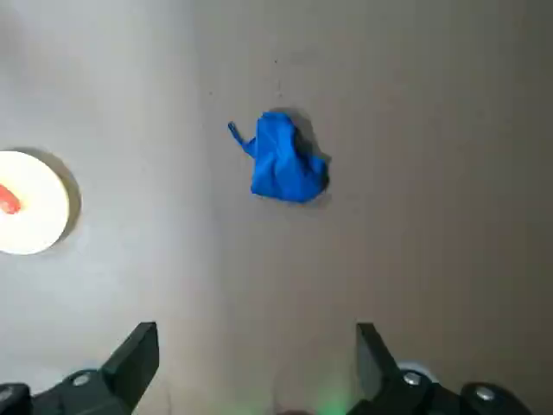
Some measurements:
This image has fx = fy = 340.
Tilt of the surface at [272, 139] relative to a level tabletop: 13 degrees
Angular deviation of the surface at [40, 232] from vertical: 87 degrees
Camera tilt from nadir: 9 degrees
